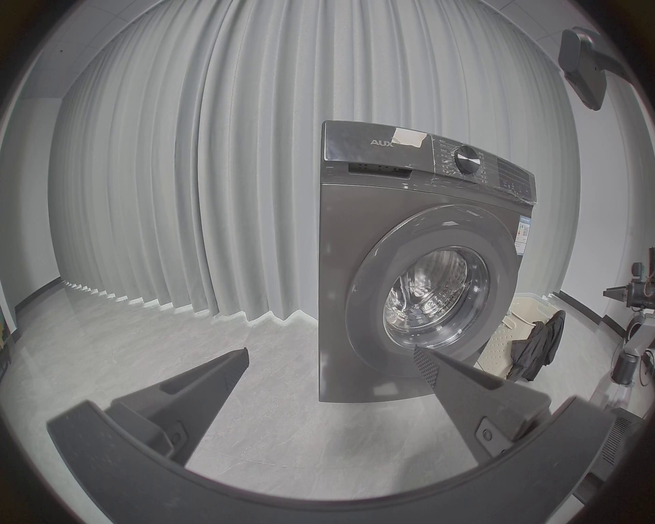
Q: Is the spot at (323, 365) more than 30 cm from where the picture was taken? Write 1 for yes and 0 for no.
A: 1
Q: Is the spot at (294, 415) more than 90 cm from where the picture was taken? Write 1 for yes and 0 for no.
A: 0
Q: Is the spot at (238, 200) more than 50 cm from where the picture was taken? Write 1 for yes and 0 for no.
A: 1
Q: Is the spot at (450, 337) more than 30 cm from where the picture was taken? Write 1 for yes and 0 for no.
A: 1
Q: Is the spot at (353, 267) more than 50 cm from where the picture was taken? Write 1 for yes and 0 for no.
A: 0
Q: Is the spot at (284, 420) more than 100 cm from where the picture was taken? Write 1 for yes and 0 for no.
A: 0
